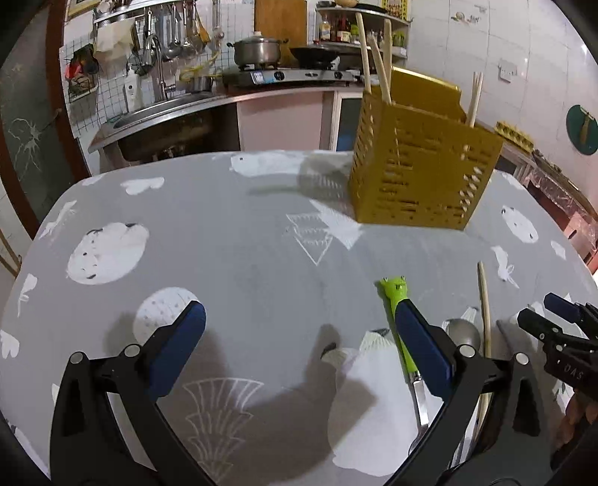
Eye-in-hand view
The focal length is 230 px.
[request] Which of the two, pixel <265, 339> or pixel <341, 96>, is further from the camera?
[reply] pixel <341, 96>
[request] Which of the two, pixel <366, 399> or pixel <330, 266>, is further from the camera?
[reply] pixel <330, 266>
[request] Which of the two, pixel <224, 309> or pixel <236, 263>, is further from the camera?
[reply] pixel <236, 263>
